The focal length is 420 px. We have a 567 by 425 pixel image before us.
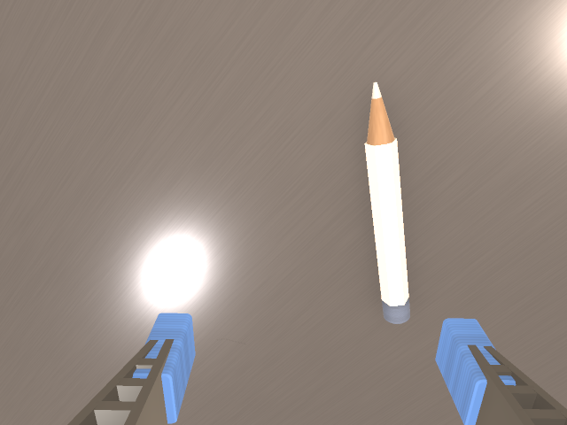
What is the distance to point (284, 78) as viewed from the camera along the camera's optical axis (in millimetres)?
137

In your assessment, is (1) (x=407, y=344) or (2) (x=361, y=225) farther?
(1) (x=407, y=344)

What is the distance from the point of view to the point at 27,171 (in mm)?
157

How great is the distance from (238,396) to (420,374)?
85 millimetres

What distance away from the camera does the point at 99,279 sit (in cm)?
17.7

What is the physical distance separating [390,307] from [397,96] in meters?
0.079

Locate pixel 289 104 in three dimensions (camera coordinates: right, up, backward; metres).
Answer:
(0.002, 0.036, -0.140)

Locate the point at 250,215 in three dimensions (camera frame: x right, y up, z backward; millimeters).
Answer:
(-13, -1, -159)

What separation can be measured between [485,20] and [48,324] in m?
0.209

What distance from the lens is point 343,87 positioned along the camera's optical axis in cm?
13.7

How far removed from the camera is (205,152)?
150mm

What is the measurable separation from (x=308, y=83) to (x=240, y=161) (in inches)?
1.42

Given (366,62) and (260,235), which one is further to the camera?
(260,235)

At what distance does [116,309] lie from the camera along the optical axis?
0.601ft

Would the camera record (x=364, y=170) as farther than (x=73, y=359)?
No

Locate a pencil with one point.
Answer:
[387, 212]

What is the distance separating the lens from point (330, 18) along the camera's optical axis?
12.8 cm

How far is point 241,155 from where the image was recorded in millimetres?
149
